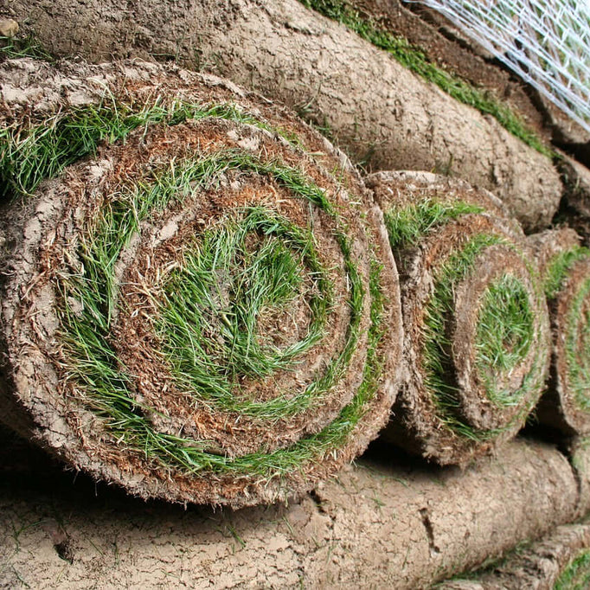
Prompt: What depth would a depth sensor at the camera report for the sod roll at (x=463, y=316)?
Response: ~75.2 centimetres

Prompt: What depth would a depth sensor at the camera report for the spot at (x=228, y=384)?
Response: ~59.1 centimetres

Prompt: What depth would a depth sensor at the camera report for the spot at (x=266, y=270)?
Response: ~61.1 centimetres

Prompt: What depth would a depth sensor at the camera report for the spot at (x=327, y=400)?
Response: ~63.6 centimetres

